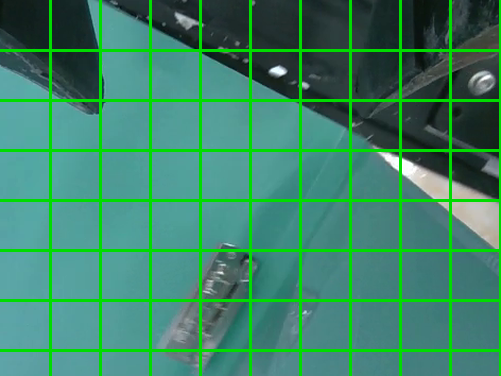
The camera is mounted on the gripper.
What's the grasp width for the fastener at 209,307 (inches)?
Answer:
1.3
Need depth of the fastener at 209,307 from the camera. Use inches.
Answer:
12.8
